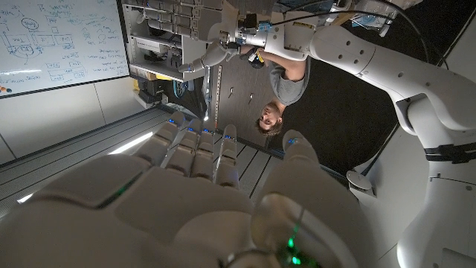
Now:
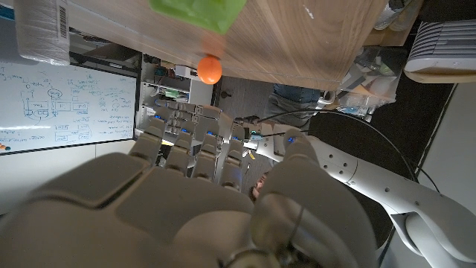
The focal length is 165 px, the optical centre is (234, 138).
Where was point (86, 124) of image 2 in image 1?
[77, 61]
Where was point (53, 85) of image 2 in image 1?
[24, 13]
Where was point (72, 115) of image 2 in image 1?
[59, 51]
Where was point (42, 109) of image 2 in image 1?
[24, 45]
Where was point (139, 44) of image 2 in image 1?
out of view
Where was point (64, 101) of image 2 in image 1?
[44, 34]
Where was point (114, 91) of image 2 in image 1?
[96, 19]
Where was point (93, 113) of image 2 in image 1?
[80, 47]
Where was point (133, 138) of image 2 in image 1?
[130, 74]
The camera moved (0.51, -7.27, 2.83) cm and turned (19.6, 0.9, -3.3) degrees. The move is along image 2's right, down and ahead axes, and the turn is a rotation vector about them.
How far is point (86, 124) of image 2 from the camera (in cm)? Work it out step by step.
Same point in image 1: (77, 61)
Lens distortion: small, but non-square pixels can throw off triangulation
Estimated depth: about 173.4 cm
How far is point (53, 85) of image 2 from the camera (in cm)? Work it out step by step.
Same point in image 1: (24, 13)
Lens distortion: small, but non-square pixels can throw off triangulation
Estimated depth: about 147.0 cm
